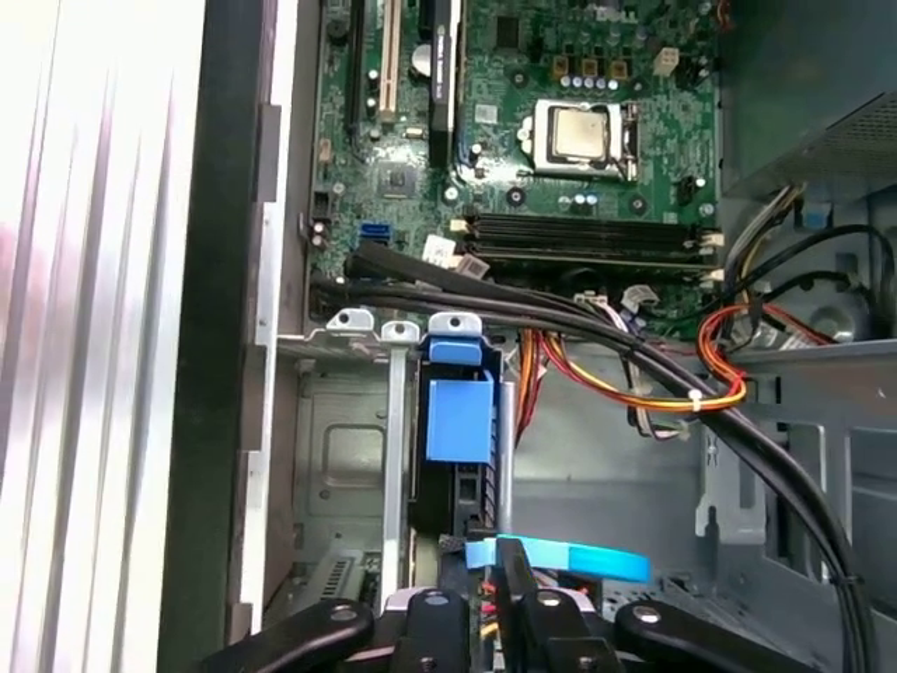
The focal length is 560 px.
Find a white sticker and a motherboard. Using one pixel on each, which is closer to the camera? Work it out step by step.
White sticker: pixel (437, 248), depth: about 26.1 cm
Motherboard: pixel (524, 140), depth: about 33.4 cm
Depths: 26.1 < 33.4
Answer: white sticker
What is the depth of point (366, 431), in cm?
32.9
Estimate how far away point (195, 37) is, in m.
0.351
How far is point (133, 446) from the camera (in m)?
0.325
